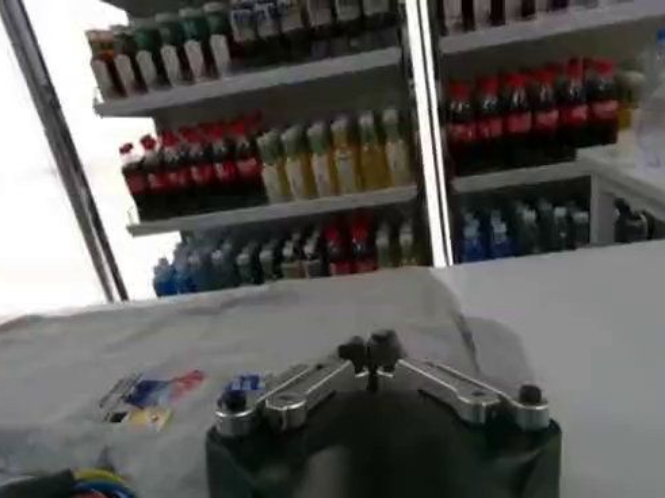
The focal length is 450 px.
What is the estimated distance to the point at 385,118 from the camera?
3.958 ft

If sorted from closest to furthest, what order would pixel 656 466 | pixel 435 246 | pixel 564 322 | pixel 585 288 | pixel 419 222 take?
1. pixel 656 466
2. pixel 564 322
3. pixel 585 288
4. pixel 435 246
5. pixel 419 222

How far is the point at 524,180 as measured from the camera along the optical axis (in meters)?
1.149

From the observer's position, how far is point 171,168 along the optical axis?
1.348m

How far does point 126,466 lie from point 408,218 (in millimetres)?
1181

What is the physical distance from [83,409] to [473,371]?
0.319 meters

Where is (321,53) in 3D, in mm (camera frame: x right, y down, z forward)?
(-28, -527, 1222)

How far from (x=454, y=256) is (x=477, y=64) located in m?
0.630

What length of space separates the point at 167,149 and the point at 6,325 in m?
0.847

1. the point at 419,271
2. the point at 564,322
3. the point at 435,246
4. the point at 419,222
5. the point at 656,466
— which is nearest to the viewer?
the point at 656,466

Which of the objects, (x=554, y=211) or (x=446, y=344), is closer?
(x=446, y=344)

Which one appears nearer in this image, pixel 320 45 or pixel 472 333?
pixel 472 333

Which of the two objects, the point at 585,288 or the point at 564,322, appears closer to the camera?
the point at 564,322

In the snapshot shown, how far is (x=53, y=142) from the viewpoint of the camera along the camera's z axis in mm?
2041

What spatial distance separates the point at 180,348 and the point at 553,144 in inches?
42.69

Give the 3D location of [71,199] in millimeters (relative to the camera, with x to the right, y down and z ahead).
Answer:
(-1195, -226, 2116)

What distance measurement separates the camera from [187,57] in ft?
4.190

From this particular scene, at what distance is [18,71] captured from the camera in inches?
79.05

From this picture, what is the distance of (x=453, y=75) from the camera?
4.576ft

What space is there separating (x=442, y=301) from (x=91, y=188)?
2.108 metres

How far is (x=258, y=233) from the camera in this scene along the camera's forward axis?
1.573 m

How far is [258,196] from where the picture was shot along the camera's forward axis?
135.1cm

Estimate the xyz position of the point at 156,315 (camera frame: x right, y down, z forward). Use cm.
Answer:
(-20.6, 7.9, 53.6)
